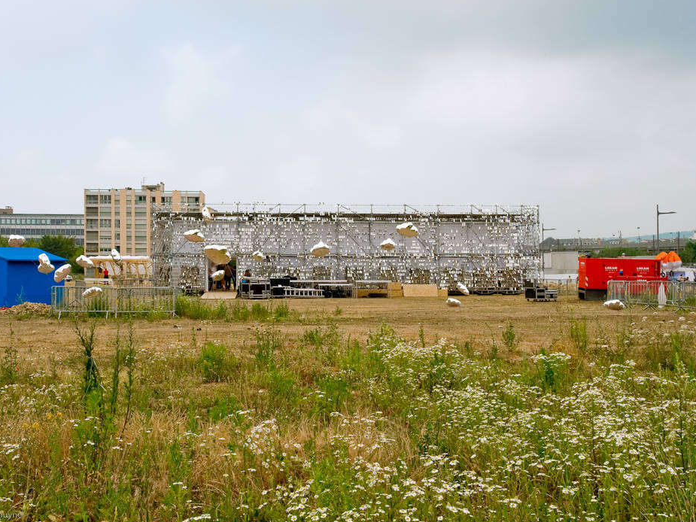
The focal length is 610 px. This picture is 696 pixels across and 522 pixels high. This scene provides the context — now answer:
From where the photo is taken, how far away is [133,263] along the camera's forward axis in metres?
54.4

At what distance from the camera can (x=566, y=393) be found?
24.7ft

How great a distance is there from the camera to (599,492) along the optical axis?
4.39m

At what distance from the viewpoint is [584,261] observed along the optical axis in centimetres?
3263

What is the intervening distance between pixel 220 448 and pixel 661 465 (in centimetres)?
335

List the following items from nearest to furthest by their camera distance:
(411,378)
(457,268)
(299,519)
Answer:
(299,519) → (411,378) → (457,268)

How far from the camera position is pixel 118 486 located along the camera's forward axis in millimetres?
4611

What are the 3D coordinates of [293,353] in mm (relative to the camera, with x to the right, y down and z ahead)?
(-979, 1655, 10838)

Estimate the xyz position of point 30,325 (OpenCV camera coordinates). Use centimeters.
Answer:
(-894, 181, 1711)

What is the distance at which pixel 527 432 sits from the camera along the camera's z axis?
5267 mm

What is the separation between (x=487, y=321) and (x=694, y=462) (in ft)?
49.1

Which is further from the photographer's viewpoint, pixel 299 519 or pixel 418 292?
pixel 418 292

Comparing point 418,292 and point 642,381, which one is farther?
point 418,292

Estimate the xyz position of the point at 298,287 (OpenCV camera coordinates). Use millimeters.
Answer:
(-3188, 1716, 39045)

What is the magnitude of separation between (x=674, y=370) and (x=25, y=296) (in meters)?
22.4

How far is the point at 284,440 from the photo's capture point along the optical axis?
5270mm

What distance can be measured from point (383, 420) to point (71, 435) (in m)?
2.89

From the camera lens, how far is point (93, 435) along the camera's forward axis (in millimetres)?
5066

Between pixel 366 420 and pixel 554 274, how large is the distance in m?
76.5

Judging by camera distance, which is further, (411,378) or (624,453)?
(411,378)

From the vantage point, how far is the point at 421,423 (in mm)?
6215

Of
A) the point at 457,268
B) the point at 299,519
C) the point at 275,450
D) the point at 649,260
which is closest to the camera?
the point at 299,519

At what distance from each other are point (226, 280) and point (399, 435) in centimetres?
3938
